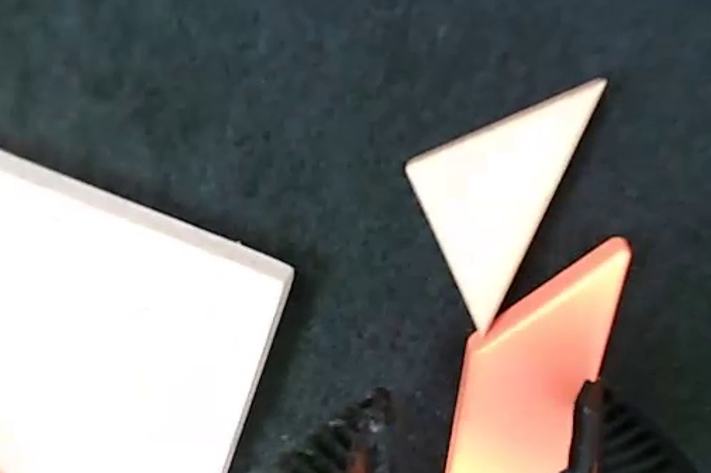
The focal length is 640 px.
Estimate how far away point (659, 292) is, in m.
0.131
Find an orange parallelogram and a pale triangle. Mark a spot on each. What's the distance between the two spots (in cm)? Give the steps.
Orange parallelogram: at (534, 387), depth: about 13.2 cm
Pale triangle: at (499, 197), depth: about 11.7 cm
Difference across the image: about 3.8 cm
Depth difference = 13.2 - 11.7 = 1.5 cm
Total distance = sqrt(difference across the image^2 + depth difference^2) = sqrt(3.8^2 + 1.5^2) = 4.1 cm
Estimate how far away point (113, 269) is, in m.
0.125
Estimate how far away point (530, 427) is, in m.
0.136
